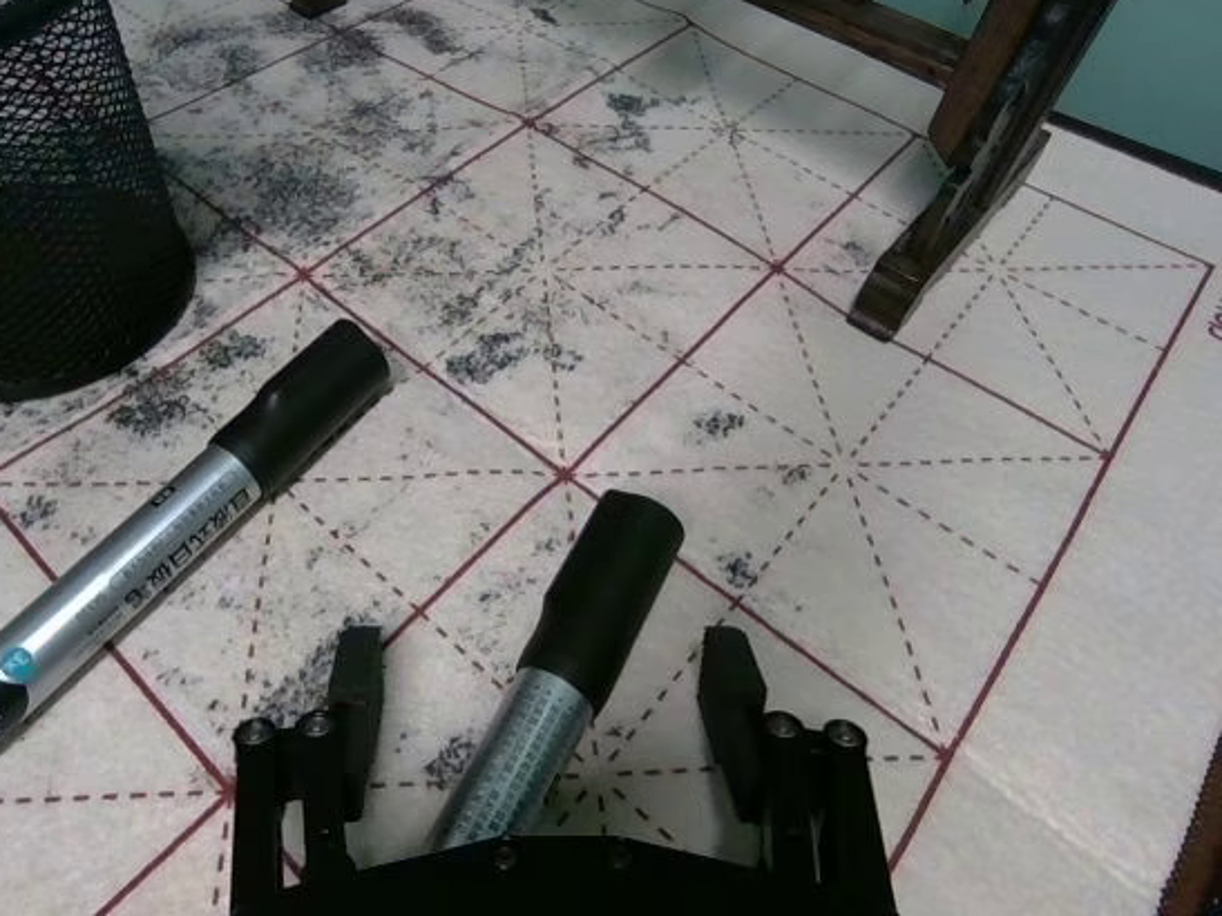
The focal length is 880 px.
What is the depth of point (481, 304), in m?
0.25
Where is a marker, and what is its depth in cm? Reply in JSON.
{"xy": [255, 456], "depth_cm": 20.0}
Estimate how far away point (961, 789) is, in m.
0.17
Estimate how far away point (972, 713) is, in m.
0.18
